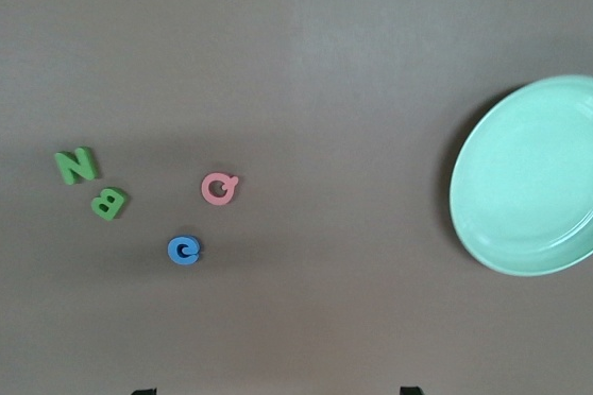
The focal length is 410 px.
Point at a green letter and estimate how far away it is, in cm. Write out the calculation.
Position in the image: (72, 165)
Opposite edges: (60, 169), (94, 161)
Size in pixels = √((94 − 60)² + (169 − 161)²) = 35 px
True size ≈ 3.4 cm
Depth = focal length × true size ÷ size in pixels = 410 × 3.4 ÷ 35 = 39.8 cm
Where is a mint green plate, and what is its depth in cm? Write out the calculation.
Position in the image: (547, 177)
Opposite edges: (546, 79), (546, 273)
Size in pixels = 273 − 79 = 194 px
True size ≈ 19.9 cm
Depth = focal length × true size ÷ size in pixels = 410 × 19.9 ÷ 194 = 42.1 cm
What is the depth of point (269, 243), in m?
0.439
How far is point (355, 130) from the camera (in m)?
0.402
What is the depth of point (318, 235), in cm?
43.8
